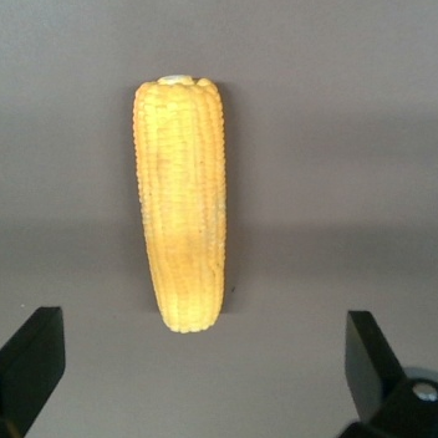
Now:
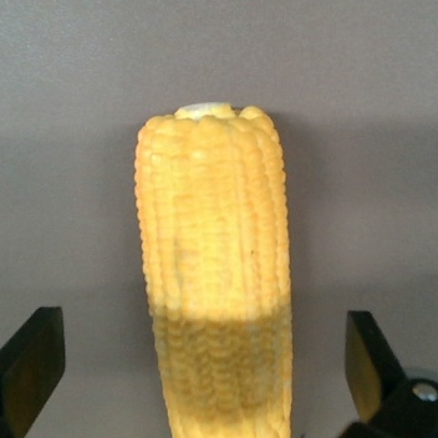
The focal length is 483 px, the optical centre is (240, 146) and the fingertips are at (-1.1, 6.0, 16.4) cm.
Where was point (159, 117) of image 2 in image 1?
[148, 83]
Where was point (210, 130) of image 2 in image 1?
[179, 92]
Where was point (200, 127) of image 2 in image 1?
[173, 90]
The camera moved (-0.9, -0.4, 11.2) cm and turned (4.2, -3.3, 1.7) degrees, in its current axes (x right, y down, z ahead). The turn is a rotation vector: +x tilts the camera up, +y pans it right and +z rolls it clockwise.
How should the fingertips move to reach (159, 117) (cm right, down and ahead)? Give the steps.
Same point in image 1: (148, 83)
Lens distortion: small
Corrected for the turn = (148, 83) rotated by (-4.2, 3.3, -1.7) degrees = (176, 121)
Disparity in x = 176 - 159 = 17 px
Pixels from centre = 176 - 240 = -64 px
Depth = (focal length * move right - pixels from centre * move ahead) / disparity = (483 * (-0.9) - (-64) * 11.2) / 17 = (-434.7 - (-716.8)) / 17 = 282.1 / 17 = 16.6 cm
Right of the camera = (x - centre x) * depth / focal length = (159 - 240) * 16.6 / 483 = -2.8 cm
Down from the camera = (y - centre y) * depth / focal length = (117 - 146) * 16.6 / 483 = -1.0 cm
Offset = (right, down, depth) - fingertips = (-2.8, -1.0, 16.6) - (-1.1, 6.0, 16.4) = (-1.7, -7.0, 0.2) cm
Between the fingers? no
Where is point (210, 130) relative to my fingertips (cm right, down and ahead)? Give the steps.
Same point in image 1: (179, 92)
Lens distortion: small
Corrected for the turn = (179, 92) rotated by (-4.2, 3.3, -1.7) degrees = (206, 129)
Disparity in x = 206 - 210 = -4 px, too small to triangulate
Estimated depth: about 15.2 cm
Right of the camera = (x - centre x) * depth / focal length = (210 - 240) * 15.2 / 483 = -0.9 cm
Down from the camera = (y - centre y) * depth / focal length = (130 - 146) * 15.2 / 483 = -0.5 cm
Offset = (right, down, depth) - fingertips = (-0.9, -0.5, 15.2) - (-1.1, 6.0, 16.4) = (0.2, -6.5, -1.2) cm
Between the fingers? no
